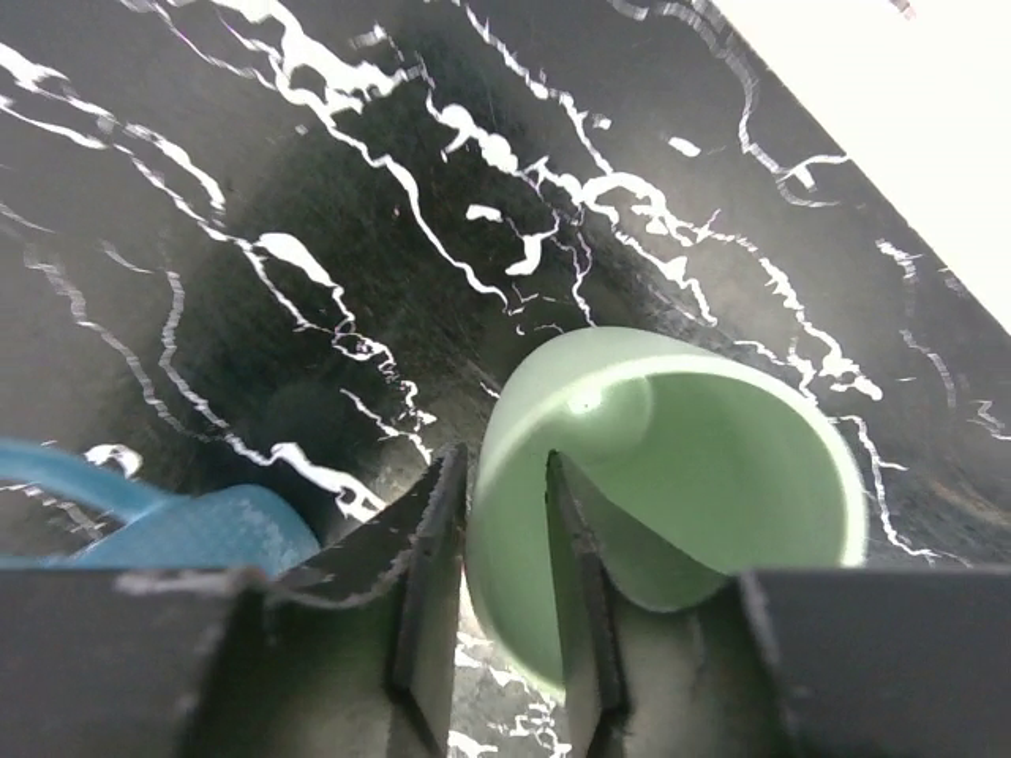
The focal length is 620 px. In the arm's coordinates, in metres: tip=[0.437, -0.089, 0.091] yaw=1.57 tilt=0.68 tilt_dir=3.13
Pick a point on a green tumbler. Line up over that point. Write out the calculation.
Green tumbler: at (711, 450)
Going straight down, the gripper lands at: (505, 402)
Gap right in the image: about 0.059 m
Gap up in the image: about -0.006 m
Image right, in the arm's axes = (cos(yaw), sin(yaw)) = (cos(1.57), sin(1.57)) = (0.001, 1.000)
Image up, in the arm's axes = (-sin(yaw), cos(yaw)) = (-1.000, 0.001)
Move = gap right * image right + gap up * image up = 0.059 * (0.001, 1.000) + (-0.006) * (-1.000, 0.001) = (0.006, 0.059) m
New position = tip + move = (0.437, -0.089) + (0.006, 0.059) = (0.443, -0.030) m
Distance to move = sqrt(0.006^2 + 0.059^2) = 0.059 m
Already lined up (within 0.02 m)? 0.059 >= 0.02, so no
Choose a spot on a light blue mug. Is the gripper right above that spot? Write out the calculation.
Light blue mug: at (240, 525)
Going straight down, the gripper lands at: (505, 402)
Gap right in the image: about -0.081 m
Gap up in the image: about -0.028 m
Image right, in the arm's axes = (cos(yaw), sin(yaw)) = (cos(1.57), sin(1.57)) = (0.001, 1.000)
Image up, in the arm's axes = (-sin(yaw), cos(yaw)) = (-1.000, 0.001)
Move = gap right * image right + gap up * image up = -0.081 * (0.001, 1.000) + (-0.028) * (-1.000, 0.001) = (0.028, -0.081) m
New position = tip + move = (0.437, -0.089) + (0.028, -0.081) = (0.465, -0.170) m
Distance to move = sqrt(0.028^2 + (-0.081)^2) = 0.086 m
Lined up (within 0.02 m)? 0.086 >= 0.02, so no
